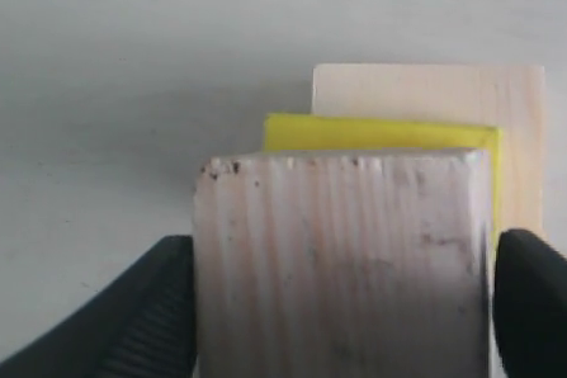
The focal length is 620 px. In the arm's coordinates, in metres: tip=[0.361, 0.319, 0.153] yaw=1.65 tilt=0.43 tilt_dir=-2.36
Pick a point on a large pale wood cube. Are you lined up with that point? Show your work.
Large pale wood cube: pixel (343, 275)
Where the gripper would land: (347, 280)
Gap right in the image ≈ 0.003 m
Gap up in the image ≈ 0.006 m
Image right, in the arm's axes = (cos(yaw), sin(yaw)) = (cos(1.65), sin(1.65)) = (-0.079, 0.997)
Image up, in the arm's axes = (-sin(yaw), cos(yaw)) = (-0.997, -0.079)
Move = gap right * image right + gap up * image up = 0.003 * (-0.079, 0.997) + 0.006 * (-0.997, -0.079) = (-0.006, 0.003) m
New position = tip + move = (0.361, 0.319) + (-0.006, 0.003) = (0.355, 0.322) m
Length of the move = sqrt((-0.006)^2 + 0.003^2) = 0.007 m
Lined up (within 0.02 m)? 0.007 < 0.02, so yes
